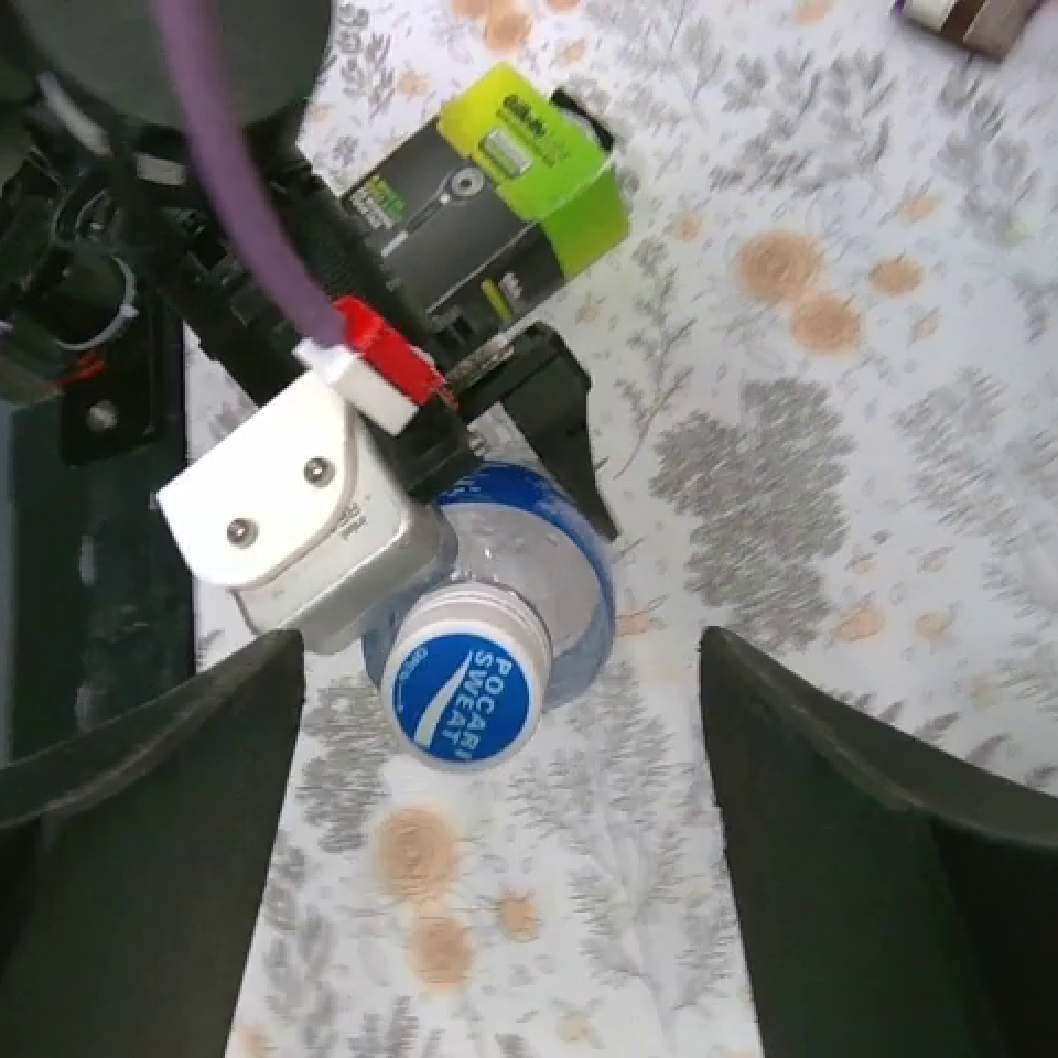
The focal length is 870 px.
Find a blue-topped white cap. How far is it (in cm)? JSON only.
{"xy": [470, 660], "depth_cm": 15.2}
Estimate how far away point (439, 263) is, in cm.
41.9
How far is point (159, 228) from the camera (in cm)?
21.8
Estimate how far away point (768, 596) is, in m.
0.377
